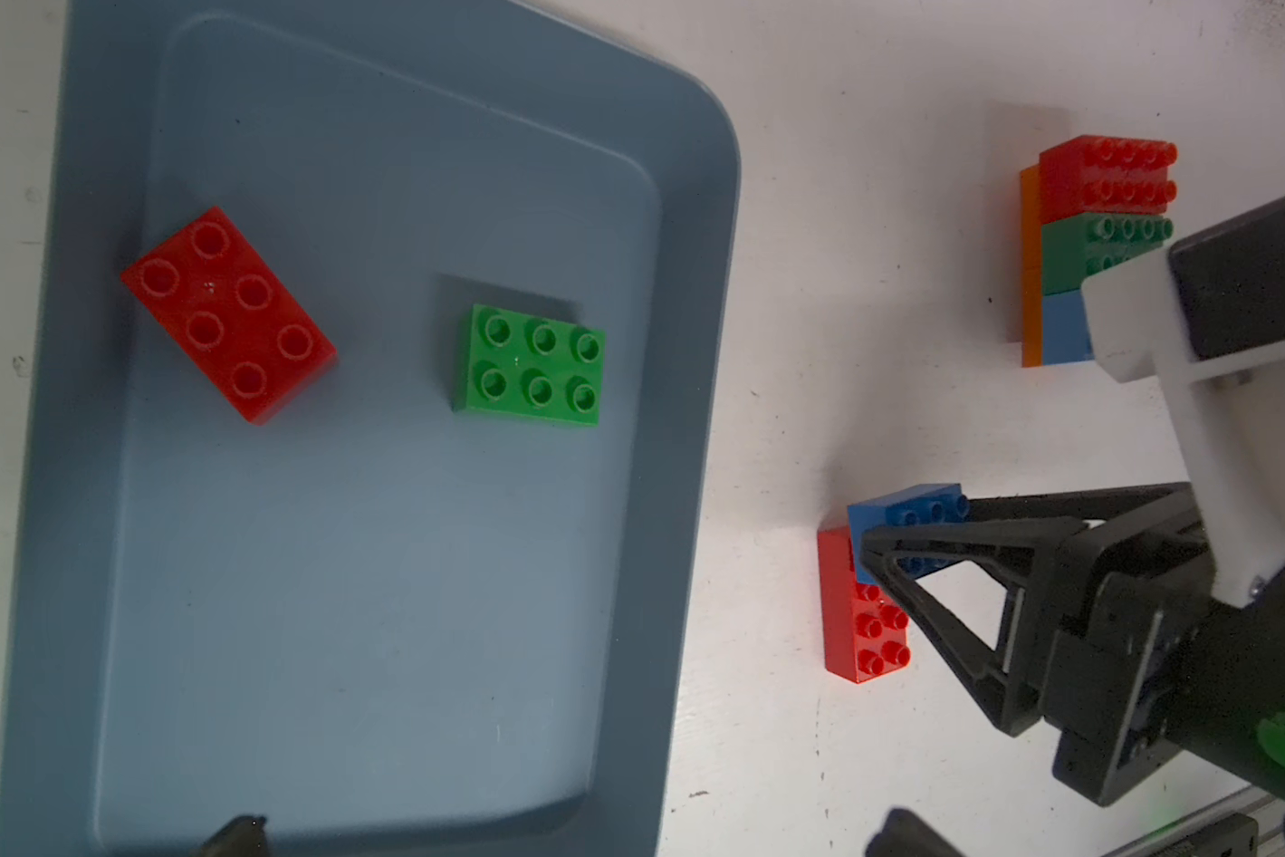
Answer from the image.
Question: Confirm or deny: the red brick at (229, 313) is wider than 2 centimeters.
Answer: Yep

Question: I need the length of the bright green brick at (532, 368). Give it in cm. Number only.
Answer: 4.9

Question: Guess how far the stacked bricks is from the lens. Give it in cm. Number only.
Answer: 28.6

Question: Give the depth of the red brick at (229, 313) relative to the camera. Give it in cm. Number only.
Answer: 17.1

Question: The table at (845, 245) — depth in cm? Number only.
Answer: 27.8

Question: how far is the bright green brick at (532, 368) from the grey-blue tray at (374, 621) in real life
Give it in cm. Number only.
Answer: 9.9

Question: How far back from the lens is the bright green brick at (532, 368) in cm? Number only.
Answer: 20.5

